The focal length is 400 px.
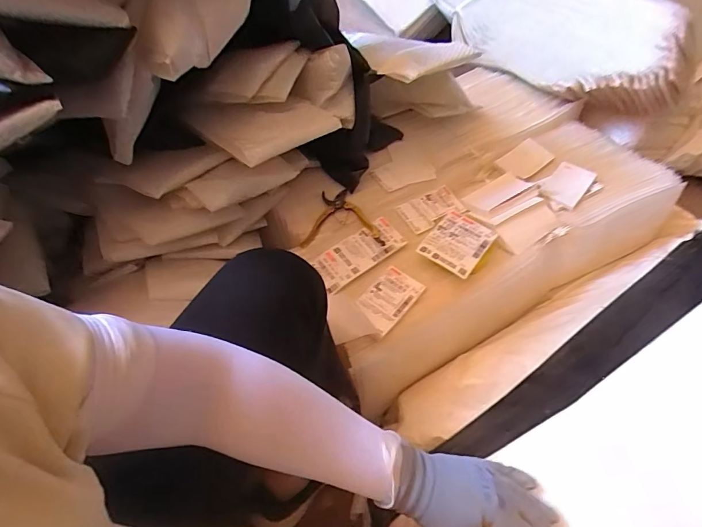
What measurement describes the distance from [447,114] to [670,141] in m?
0.619

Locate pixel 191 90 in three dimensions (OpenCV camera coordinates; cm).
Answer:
(-27.1, -29.4, 68.1)

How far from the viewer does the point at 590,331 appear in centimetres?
64.9

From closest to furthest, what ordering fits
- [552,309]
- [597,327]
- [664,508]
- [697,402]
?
[664,508], [697,402], [597,327], [552,309]

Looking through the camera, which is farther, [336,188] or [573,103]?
[573,103]

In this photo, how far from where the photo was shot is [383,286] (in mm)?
704

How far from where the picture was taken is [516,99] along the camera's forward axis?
1008 mm

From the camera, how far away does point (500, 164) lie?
883 millimetres

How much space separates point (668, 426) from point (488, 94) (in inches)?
33.06

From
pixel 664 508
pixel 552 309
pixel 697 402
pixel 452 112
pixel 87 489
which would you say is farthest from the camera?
pixel 452 112

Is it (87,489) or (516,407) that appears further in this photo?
(516,407)

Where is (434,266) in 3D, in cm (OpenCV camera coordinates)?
(15.5, 0.5, 74.4)

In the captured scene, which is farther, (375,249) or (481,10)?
(481,10)

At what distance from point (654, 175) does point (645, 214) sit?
87 mm

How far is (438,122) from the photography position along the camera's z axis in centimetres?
93.7

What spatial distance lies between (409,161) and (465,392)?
1.648ft

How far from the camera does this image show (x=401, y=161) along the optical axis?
88.6 centimetres

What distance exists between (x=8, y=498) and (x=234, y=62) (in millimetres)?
617

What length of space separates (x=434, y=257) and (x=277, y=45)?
0.436m

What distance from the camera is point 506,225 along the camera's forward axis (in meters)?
0.768

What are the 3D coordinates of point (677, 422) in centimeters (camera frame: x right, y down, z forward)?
(40.6, 19.8, 49.8)

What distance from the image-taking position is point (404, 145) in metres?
0.922

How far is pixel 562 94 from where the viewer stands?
3.287ft
